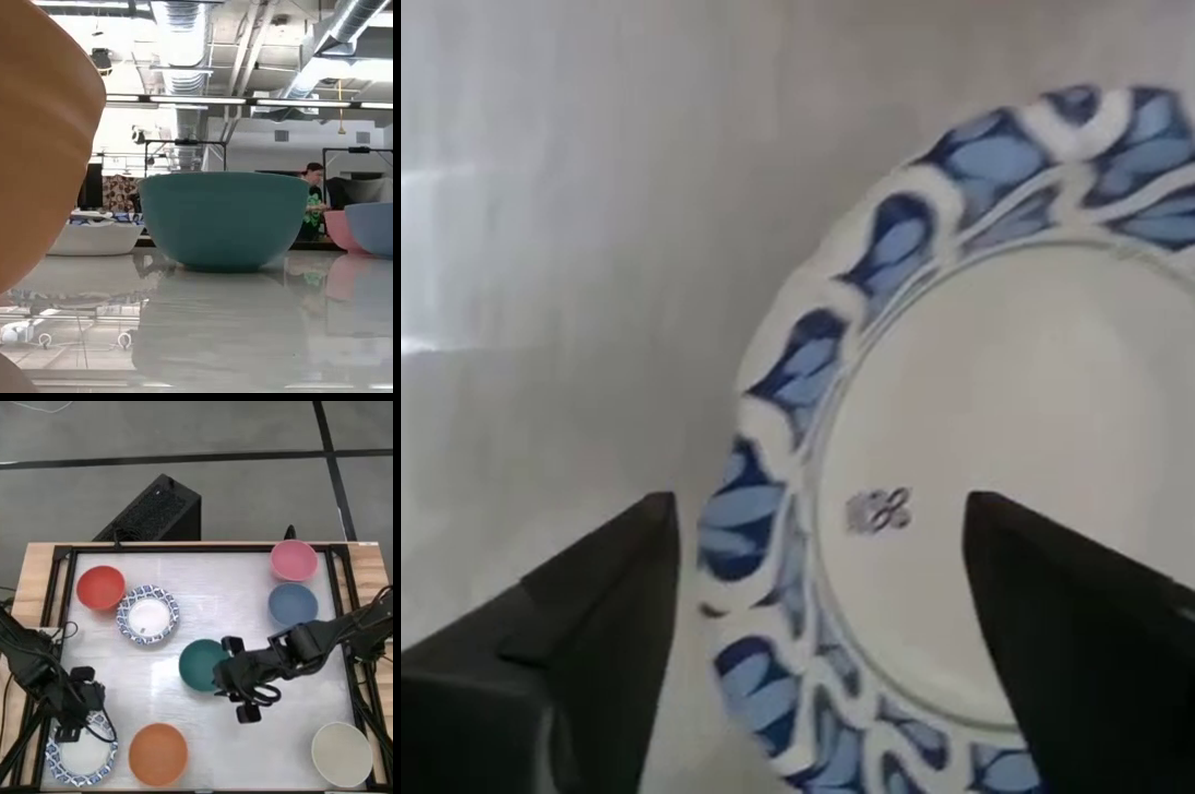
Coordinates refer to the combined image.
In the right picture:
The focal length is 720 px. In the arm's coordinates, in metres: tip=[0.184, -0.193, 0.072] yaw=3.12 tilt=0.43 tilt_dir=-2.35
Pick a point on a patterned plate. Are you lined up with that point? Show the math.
Patterned plate: pixel (1081, 420)
Going straight down, the gripper lands at: (797, 515)
Error right in the picture ≈ 0.089 m
Error up in the picture ≈ 0.013 m
Picture right, in the arm's axes = (cos(yaw), sin(yaw)) = (cos(3.12), sin(3.12)) = (-1.000, 0.022)
Picture up, in the arm's axes = (-sin(yaw), cos(yaw)) = (-0.022, -1.000)
Move = error right × picture right + error up × picture up = 0.089 × (-1.000, 0.022) + 0.013 × (-0.022, -1.000) = (-0.089, -0.011) m
Goal = tip + move = (0.184, -0.193) + (-0.089, -0.011) = (0.095, -0.204) m
Distance to move = √((-0.089)² + (-0.011)²) = 0.090 m
Lined up (within 0.02 m)? 0.090 ≥ 0.02, so no
